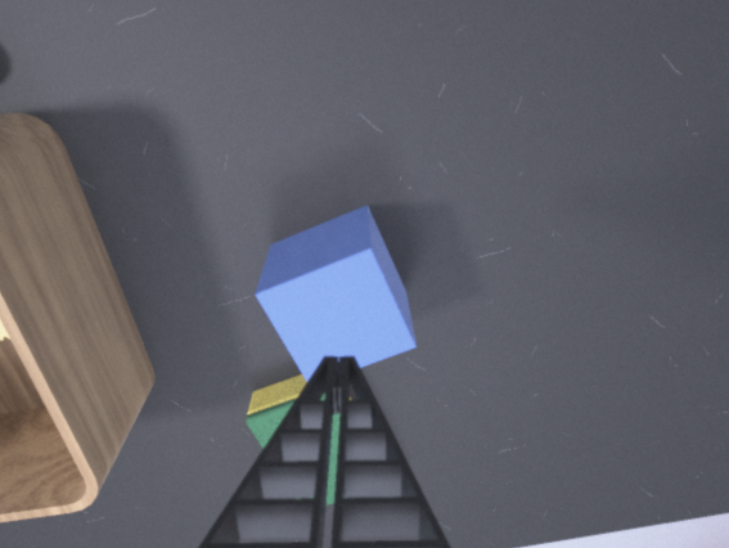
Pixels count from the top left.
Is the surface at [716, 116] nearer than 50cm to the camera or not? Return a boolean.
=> True
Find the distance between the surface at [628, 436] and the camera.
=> 39.1cm
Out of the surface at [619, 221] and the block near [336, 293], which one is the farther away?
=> The surface at [619, 221]
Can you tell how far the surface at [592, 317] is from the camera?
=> 34.5cm
